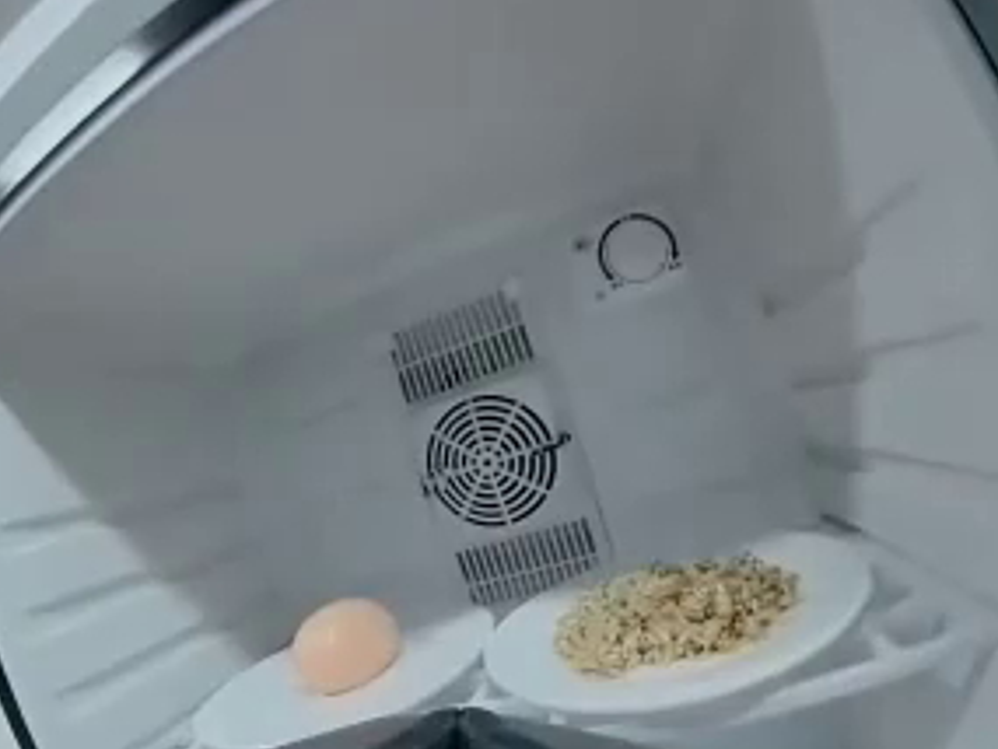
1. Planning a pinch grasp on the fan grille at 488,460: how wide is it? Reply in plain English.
My estimate is 0.081 m.
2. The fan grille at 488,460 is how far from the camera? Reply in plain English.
I'd estimate 0.326 m.
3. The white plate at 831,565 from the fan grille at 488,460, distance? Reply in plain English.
Close to 0.197 m.
